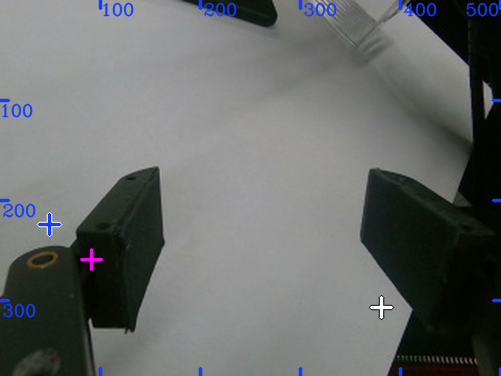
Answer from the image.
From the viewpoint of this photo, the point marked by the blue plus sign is 0.139 m away.
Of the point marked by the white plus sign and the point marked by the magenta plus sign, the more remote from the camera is the point marked by the white plus sign.
